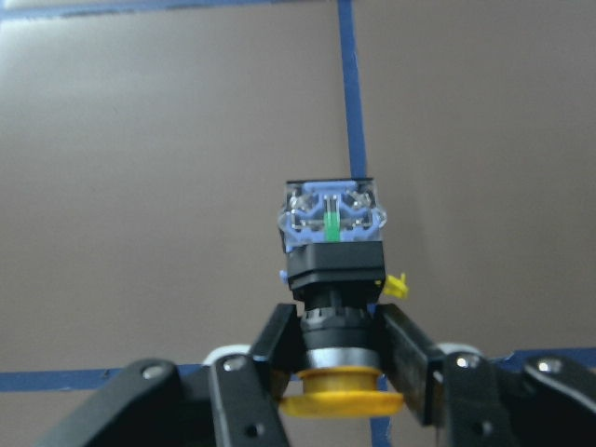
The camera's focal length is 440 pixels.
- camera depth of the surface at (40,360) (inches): 9
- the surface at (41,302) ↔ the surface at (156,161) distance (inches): 4
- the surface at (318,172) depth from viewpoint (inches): 10
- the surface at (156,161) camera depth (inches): 10
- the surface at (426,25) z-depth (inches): 11
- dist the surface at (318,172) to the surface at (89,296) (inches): 6
